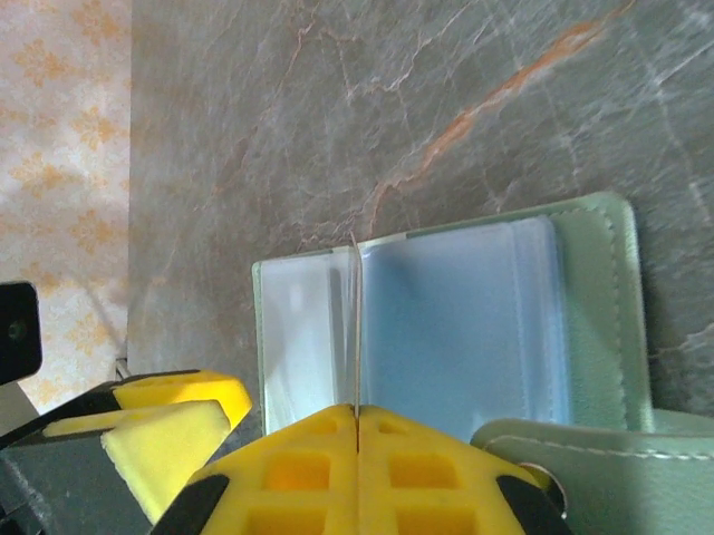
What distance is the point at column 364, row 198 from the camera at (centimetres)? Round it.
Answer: around 15 cm
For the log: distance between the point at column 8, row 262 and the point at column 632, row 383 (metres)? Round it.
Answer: around 0.68 m
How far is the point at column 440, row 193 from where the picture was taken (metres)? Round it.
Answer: around 0.12 m
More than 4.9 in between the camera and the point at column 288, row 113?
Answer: yes
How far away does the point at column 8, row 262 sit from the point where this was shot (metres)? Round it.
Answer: around 0.54 m
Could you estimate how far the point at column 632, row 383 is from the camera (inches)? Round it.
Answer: around 3 in
